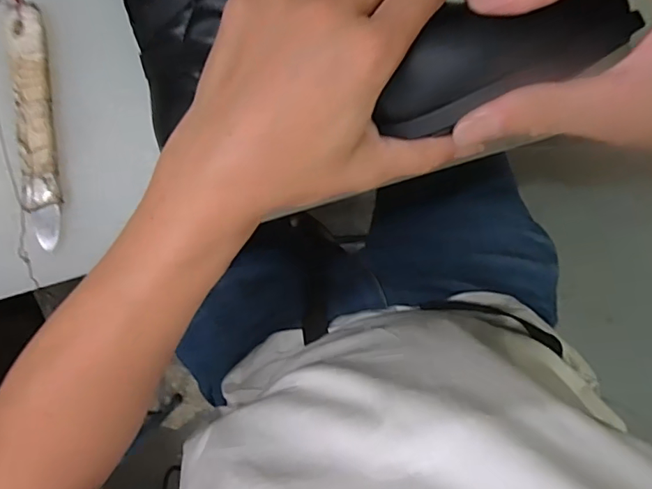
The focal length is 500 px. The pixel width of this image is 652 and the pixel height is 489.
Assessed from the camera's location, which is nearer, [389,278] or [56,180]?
[56,180]

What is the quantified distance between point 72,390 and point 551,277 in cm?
47.7

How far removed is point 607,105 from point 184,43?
0.214 meters

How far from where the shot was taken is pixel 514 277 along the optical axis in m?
0.543

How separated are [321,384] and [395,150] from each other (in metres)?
0.177

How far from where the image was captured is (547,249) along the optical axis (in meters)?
0.559

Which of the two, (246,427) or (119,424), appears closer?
(119,424)

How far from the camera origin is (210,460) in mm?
322

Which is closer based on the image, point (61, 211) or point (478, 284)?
point (61, 211)

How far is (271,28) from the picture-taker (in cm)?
21.5

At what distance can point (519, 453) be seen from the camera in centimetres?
24.7

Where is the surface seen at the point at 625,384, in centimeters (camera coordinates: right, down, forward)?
(70.0, 32.7, 128.0)

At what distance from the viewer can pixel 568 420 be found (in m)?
0.266

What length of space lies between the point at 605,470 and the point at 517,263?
1.083 ft

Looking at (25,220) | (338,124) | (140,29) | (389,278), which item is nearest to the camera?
(338,124)

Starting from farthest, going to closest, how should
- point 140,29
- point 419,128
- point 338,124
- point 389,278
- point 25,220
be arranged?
point 389,278
point 25,220
point 140,29
point 419,128
point 338,124

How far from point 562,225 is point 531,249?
76.6 cm

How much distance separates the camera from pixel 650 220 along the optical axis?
1.153 m

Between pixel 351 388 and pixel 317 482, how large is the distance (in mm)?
66

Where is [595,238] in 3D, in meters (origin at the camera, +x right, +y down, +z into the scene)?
(0.615, -0.018, 1.230)

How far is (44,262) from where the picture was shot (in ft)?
1.116

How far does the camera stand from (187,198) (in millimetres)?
229

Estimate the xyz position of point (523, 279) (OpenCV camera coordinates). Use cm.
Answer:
(20.1, 3.5, 54.4)
